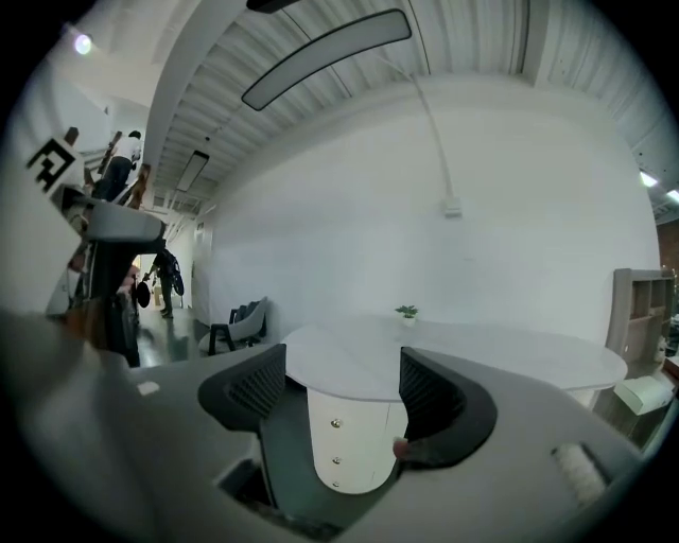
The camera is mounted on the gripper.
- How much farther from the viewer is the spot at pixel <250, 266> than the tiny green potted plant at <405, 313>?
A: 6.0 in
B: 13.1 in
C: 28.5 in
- C
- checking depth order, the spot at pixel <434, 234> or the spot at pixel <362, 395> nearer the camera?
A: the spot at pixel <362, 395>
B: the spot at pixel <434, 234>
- A
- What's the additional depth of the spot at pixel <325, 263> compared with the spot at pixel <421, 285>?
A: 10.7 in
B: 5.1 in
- A
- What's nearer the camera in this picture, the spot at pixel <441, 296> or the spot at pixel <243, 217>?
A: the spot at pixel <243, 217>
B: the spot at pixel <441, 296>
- B
